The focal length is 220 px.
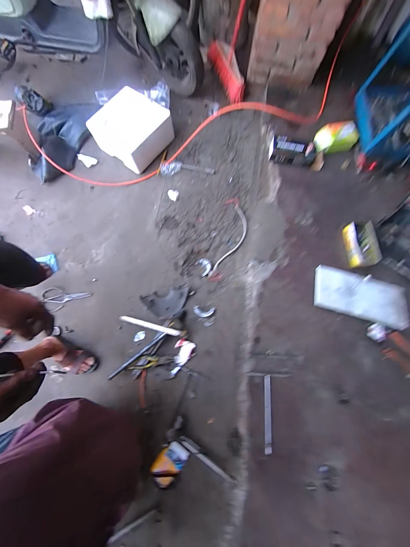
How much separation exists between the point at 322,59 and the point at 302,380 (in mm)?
1484

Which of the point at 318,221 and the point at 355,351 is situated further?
the point at 318,221

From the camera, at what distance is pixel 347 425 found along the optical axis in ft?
2.721

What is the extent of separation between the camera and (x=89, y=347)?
0.915 metres

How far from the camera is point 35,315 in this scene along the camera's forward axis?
0.387 meters

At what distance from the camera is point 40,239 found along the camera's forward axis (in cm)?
106.3

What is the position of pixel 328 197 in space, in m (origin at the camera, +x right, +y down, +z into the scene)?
(0.598, -0.367, 1.055)

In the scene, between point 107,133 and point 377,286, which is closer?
point 377,286

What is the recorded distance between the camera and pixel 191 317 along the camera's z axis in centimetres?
95.7

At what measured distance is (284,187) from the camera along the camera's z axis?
1.063 meters

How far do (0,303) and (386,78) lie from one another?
1.765 m

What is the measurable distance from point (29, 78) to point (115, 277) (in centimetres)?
140.4

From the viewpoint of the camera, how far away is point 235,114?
3.708ft

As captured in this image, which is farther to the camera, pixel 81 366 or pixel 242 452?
pixel 81 366

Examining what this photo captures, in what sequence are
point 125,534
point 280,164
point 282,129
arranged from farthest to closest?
point 282,129, point 280,164, point 125,534

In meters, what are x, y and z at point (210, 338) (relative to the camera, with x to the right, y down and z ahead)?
(0.022, 0.270, 0.909)

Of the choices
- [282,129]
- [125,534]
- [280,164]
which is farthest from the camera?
[282,129]

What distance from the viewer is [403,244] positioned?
1.000m

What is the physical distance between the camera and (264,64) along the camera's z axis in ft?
3.688

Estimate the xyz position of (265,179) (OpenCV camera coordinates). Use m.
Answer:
(0.303, -0.466, 1.081)

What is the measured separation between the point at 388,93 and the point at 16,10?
1.836m

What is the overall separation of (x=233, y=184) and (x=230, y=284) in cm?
51.9

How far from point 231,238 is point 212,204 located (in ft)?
0.730
